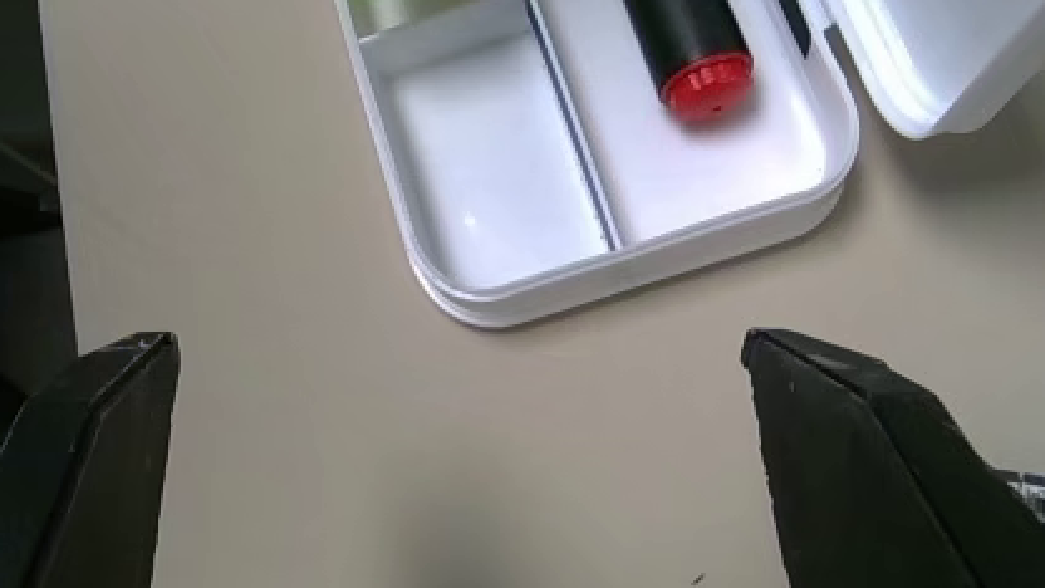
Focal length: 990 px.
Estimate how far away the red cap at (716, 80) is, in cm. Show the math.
True size ~ 1.6 cm
Edge pixels: (676, 113), (749, 55)
Size in the image = sqrt((749 - 676)**2 + (113 - 55)**2) = 93 px
Distance from the camera = focal length * true size / size in the image = 990 * 1.6 / 93 = 17.0 cm
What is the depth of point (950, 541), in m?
0.08
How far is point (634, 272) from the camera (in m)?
0.18
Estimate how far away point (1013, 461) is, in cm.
16.6
